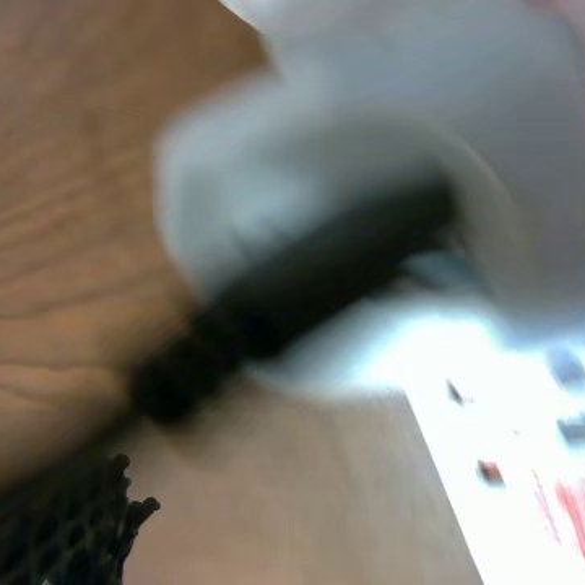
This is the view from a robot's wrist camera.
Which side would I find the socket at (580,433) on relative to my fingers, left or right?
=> Right
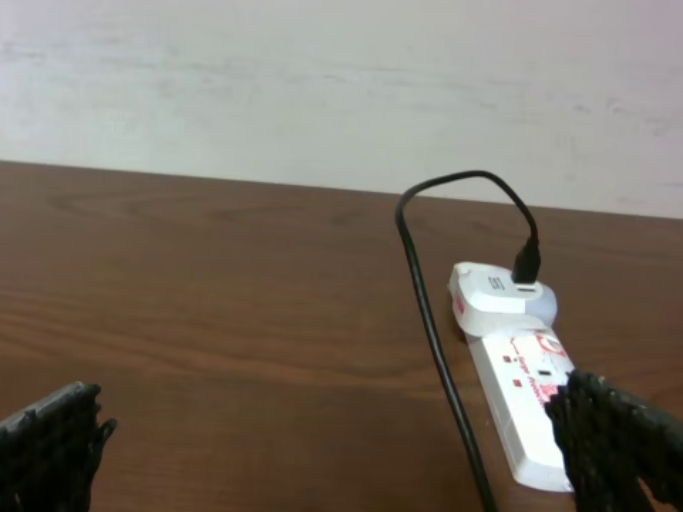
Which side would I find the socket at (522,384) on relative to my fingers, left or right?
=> Right
